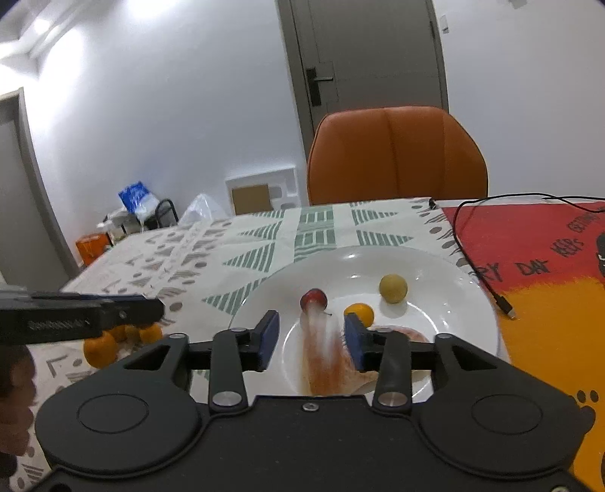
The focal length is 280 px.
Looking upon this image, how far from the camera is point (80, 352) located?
0.255 meters

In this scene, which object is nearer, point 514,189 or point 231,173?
point 514,189

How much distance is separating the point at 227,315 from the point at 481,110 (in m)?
1.345

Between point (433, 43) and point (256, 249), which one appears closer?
point (256, 249)

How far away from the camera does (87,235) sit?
2109 millimetres

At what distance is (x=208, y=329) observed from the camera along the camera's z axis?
0.272m

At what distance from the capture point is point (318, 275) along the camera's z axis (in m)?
0.285

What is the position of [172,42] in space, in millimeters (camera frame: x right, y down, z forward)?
(-899, -1350, 1307)

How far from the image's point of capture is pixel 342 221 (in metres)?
0.444

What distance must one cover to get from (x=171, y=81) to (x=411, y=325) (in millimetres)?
1963

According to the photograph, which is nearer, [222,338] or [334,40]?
[222,338]

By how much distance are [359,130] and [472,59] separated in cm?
88.4

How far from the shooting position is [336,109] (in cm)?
148.8

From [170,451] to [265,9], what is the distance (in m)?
1.875

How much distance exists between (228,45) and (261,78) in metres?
0.326

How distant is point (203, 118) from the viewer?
1.575m

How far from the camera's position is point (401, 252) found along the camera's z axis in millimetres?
275

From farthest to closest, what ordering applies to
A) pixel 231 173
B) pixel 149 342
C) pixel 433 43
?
1. pixel 231 173
2. pixel 433 43
3. pixel 149 342

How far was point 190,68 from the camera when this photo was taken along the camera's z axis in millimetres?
1405

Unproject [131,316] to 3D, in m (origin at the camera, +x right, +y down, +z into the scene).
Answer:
(-0.117, 0.043, 0.155)

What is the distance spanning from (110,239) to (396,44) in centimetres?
249.8

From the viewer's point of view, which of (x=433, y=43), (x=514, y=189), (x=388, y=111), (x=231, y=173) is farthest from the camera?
(x=231, y=173)

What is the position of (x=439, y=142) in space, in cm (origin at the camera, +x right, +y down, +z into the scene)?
(34.8, -29.0, 66.6)
